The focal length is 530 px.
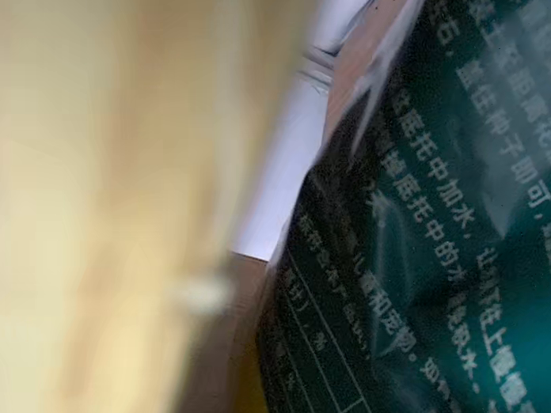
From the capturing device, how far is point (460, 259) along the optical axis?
4.01 inches

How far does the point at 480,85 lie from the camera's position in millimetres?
100

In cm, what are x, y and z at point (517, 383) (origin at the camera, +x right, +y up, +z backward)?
(4.1, -2.8, -8.1)

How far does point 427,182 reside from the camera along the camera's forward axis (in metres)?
0.109

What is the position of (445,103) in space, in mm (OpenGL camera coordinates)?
(34, 19, -106)

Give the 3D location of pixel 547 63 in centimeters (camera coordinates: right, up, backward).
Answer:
(4.8, 2.4, -9.0)

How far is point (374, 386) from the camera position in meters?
0.112

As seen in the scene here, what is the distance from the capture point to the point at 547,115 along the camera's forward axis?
3.54 inches

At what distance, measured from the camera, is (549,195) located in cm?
8.7

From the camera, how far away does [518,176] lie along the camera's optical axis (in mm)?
93

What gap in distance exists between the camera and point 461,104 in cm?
10.3

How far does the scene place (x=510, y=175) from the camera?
3.72 inches
